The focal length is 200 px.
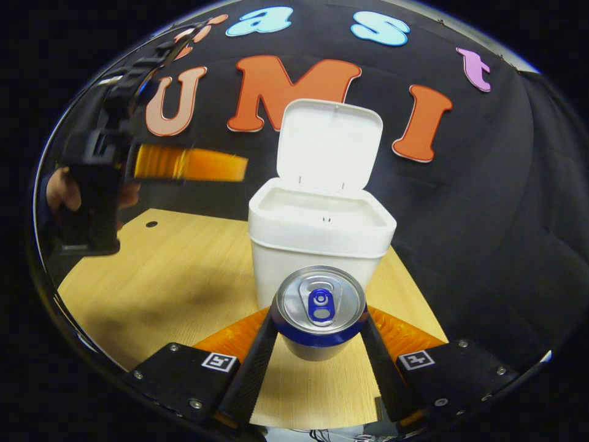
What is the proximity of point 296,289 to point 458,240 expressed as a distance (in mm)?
757

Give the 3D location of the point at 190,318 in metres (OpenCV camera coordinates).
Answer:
(-0.213, 0.214, 0.306)

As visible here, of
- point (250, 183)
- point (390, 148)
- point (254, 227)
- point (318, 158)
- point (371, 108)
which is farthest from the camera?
point (250, 183)

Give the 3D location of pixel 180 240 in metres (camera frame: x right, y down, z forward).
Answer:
(-0.368, 0.066, 0.555)

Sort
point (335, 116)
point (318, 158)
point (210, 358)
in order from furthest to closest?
1. point (318, 158)
2. point (335, 116)
3. point (210, 358)

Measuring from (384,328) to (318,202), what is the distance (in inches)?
11.87

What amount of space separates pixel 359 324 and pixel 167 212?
0.865 metres

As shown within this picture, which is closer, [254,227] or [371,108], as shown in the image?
[254,227]

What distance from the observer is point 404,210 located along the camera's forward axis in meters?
0.606

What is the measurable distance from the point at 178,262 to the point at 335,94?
65.3cm

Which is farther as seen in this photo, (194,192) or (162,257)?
(194,192)

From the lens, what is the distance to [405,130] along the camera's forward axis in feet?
1.454

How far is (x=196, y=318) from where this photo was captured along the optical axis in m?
0.310

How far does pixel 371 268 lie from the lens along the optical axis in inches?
8.72

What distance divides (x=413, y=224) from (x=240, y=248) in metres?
0.595

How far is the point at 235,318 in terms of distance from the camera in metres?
0.328

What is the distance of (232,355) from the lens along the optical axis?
77 millimetres

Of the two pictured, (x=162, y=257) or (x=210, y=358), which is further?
(x=162, y=257)

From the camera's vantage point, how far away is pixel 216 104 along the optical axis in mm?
452

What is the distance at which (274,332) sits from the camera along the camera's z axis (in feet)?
0.401

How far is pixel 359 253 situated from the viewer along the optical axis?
203mm

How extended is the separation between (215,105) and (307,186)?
419 mm

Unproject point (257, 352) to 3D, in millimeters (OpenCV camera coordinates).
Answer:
(-23, 82, 85)
